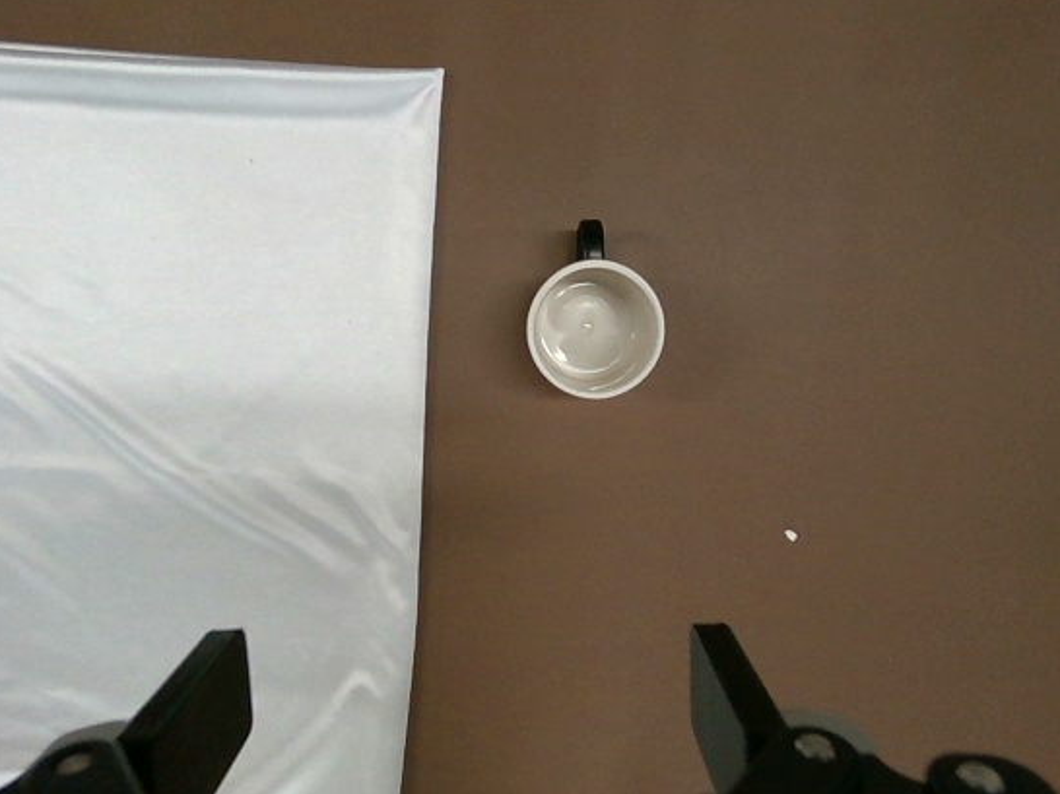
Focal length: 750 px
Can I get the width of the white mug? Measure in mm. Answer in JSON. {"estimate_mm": 102}
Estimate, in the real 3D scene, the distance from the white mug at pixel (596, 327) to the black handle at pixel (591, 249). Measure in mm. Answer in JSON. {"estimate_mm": 61}
